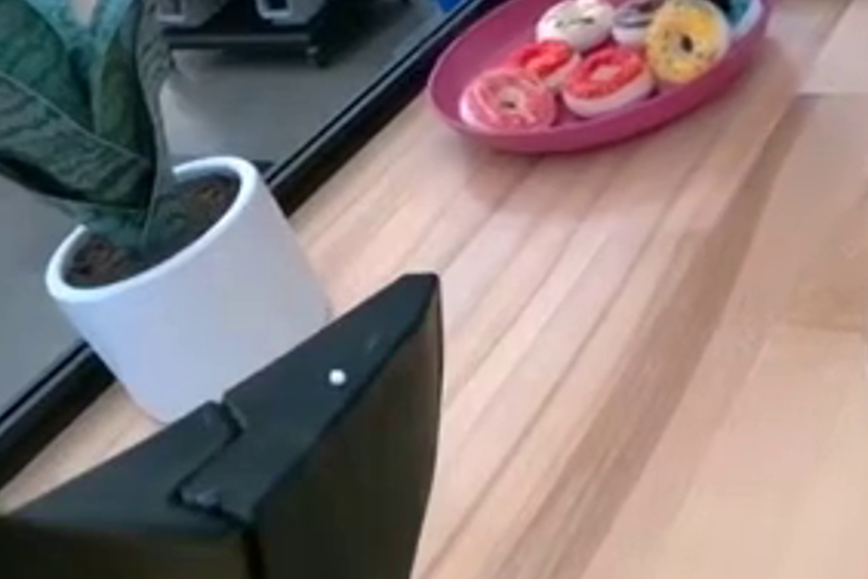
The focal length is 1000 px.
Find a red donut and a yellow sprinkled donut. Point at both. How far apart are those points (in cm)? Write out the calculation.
Red donut: at (509, 103), depth ≈ 52.9 cm
Yellow sprinkled donut: at (684, 44), depth ≈ 51.6 cm
Offset in the image plane ≈ 9.6 cm
Depth offset = 52.9 - 51.6 = 1.3 cm
Total distance = sqrt(offset in the image plane^2 + depth offset^2) = sqrt(9.6^2 + 1.3^2) = 9.7 cm
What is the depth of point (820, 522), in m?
0.29
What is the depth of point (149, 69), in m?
0.39
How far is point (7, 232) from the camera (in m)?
2.94
